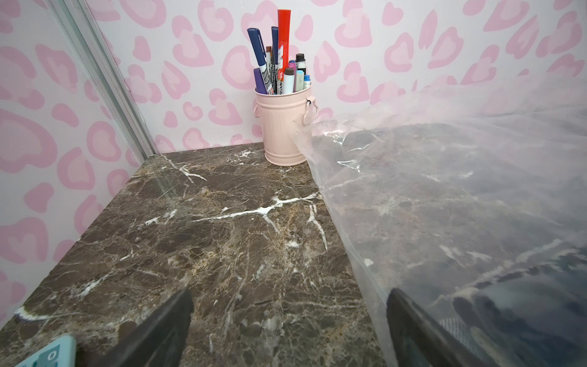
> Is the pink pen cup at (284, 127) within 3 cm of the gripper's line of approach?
yes
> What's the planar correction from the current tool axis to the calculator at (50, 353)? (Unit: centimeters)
left by 18.4 cm / down by 9.5 cm
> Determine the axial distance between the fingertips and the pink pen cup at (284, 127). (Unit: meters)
roughly 0.278 m
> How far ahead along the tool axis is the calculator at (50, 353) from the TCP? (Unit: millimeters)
roughly 24 mm
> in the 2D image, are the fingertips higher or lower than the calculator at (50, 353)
higher
